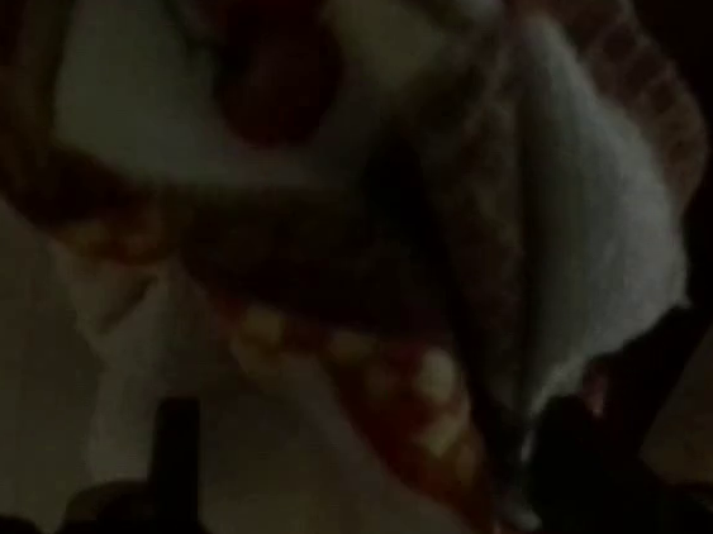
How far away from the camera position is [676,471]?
31.4 centimetres

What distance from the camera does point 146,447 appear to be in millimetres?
174

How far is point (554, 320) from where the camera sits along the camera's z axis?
0.149 meters

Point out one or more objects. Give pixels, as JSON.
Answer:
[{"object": "cloth", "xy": [274, 205]}]

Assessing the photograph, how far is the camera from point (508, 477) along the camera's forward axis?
0.165 m
